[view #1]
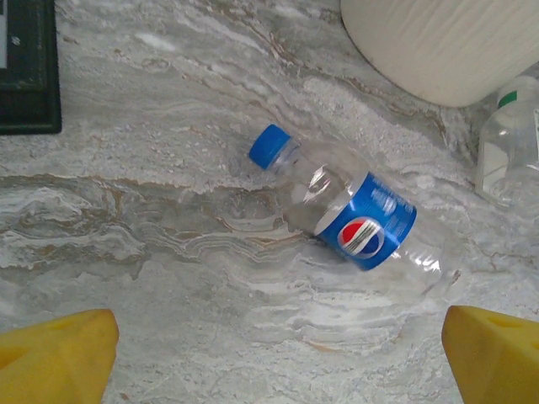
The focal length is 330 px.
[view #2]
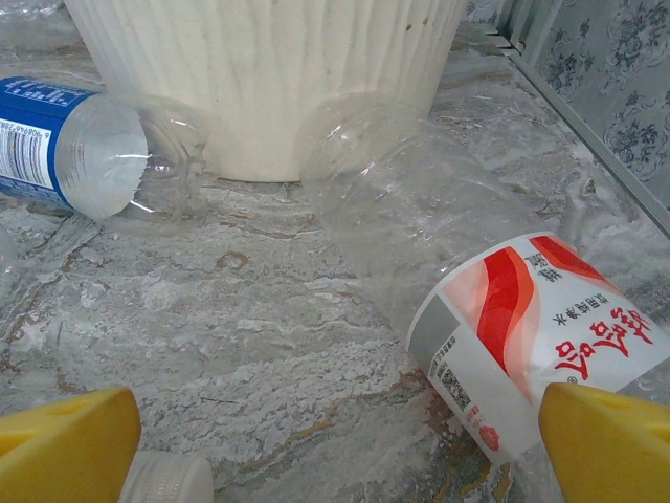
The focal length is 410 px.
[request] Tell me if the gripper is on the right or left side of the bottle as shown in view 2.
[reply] right
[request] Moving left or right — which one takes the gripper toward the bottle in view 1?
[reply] right
